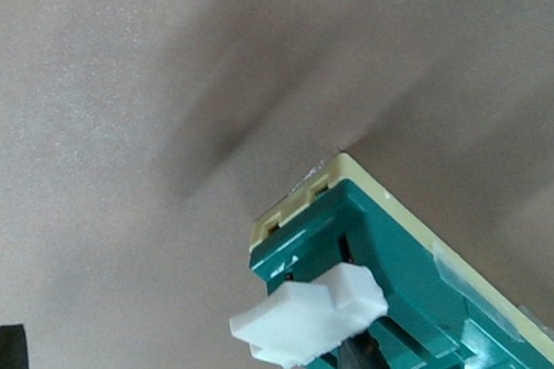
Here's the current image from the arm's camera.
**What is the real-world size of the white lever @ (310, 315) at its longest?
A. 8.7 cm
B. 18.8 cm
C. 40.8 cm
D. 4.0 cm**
D

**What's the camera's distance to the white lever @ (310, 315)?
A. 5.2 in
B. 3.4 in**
A

